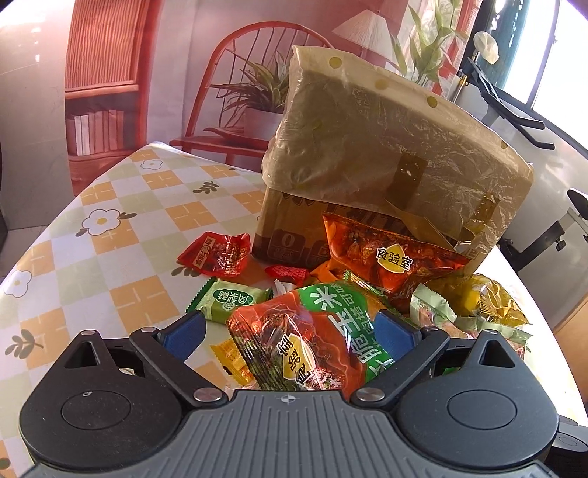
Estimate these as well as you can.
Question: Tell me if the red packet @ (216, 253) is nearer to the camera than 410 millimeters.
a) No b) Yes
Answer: b

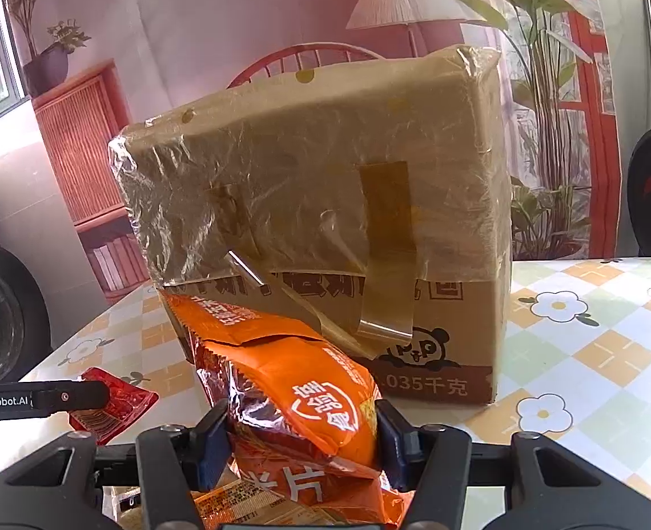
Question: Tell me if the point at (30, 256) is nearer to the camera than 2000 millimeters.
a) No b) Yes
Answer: b

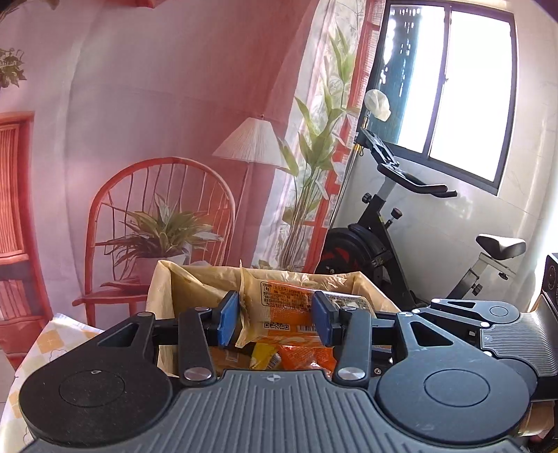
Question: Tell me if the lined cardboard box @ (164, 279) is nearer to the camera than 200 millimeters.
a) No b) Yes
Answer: a

